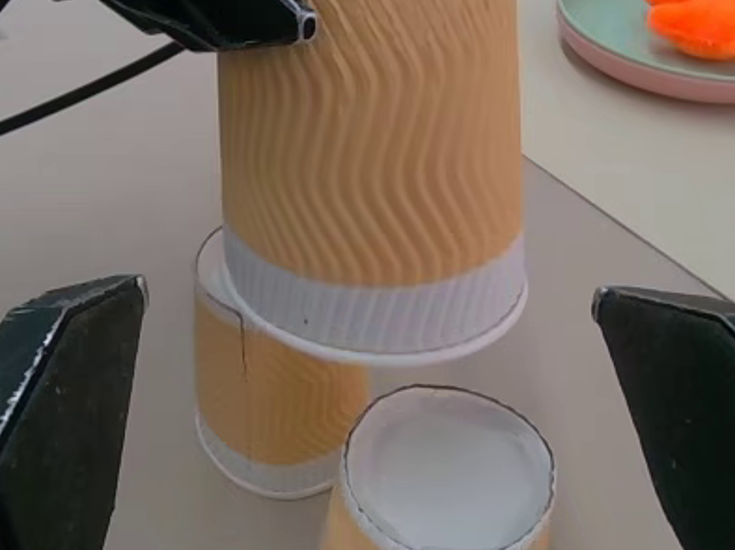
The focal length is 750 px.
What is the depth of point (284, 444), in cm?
25.0
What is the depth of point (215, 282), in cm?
23.0
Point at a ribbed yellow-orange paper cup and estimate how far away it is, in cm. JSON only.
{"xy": [366, 116], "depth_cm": 13.6}
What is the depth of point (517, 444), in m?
0.18
